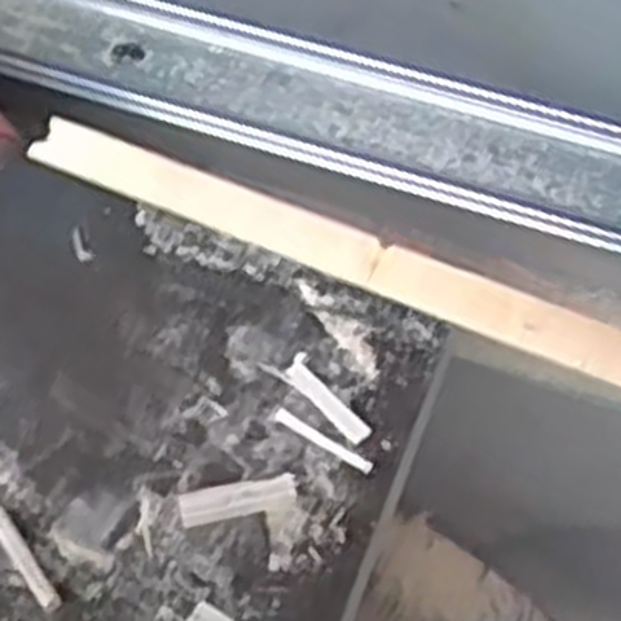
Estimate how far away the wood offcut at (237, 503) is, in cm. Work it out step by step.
Endpoints: (179, 512), (296, 486)
Real span ≈ 7.3 cm
Apparent span = √((296 - 179)² + (512 - 486)²) = 120 px
Focal length ≈ 1150 px
Distance from the camera = focal length · real span / apparent span = 1150 · 7.3 / 120 = 70.0 cm
